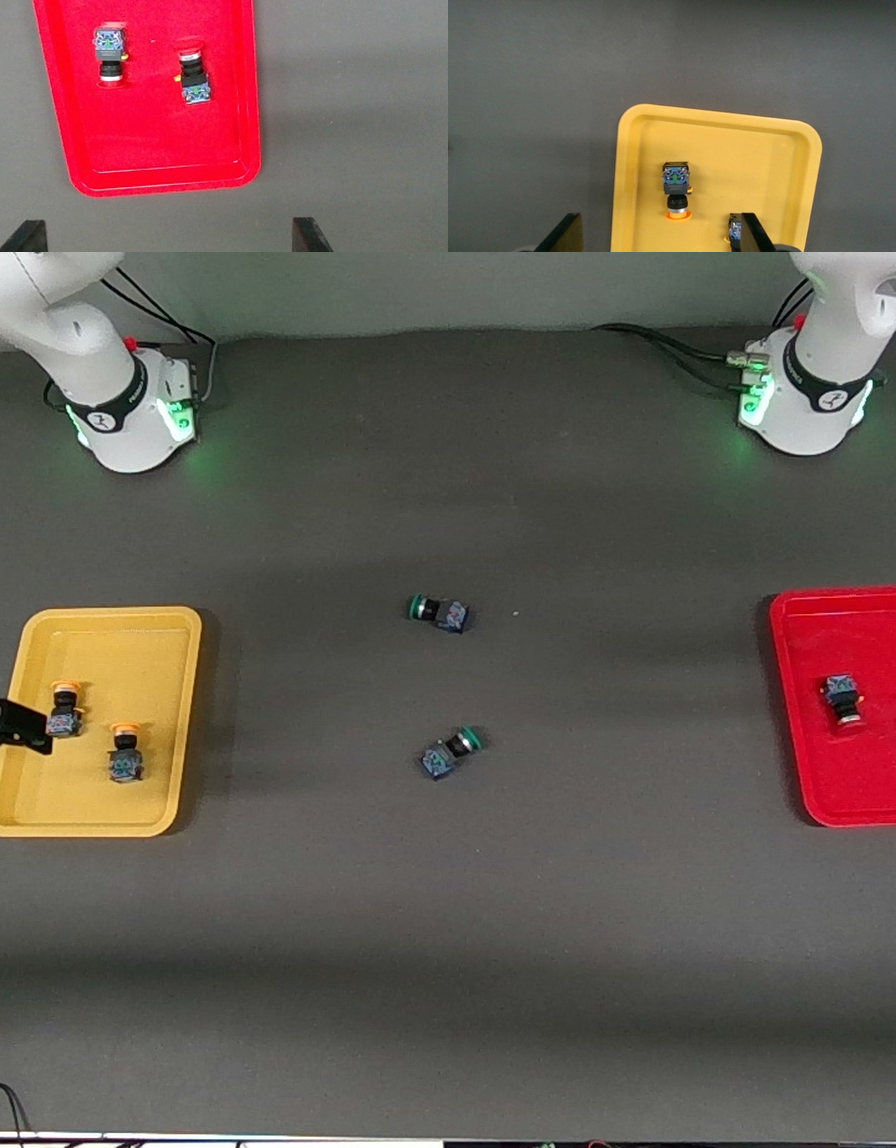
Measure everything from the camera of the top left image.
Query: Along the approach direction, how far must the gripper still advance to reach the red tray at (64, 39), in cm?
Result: 39.1 cm
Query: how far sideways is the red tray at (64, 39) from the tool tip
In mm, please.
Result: 165 mm left
